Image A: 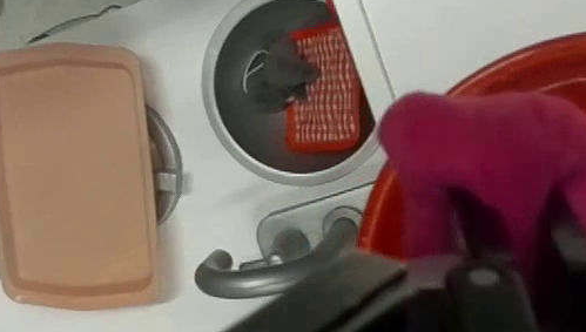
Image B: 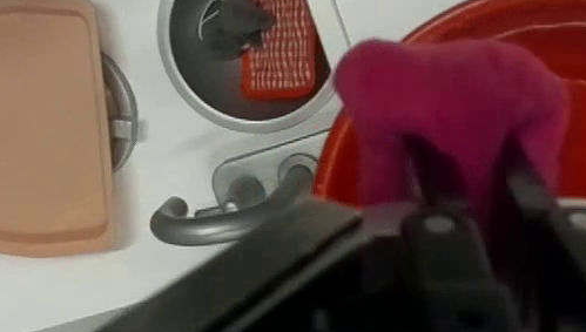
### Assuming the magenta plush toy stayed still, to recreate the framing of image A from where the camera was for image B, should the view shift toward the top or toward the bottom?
toward the top

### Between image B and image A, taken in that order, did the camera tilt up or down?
up

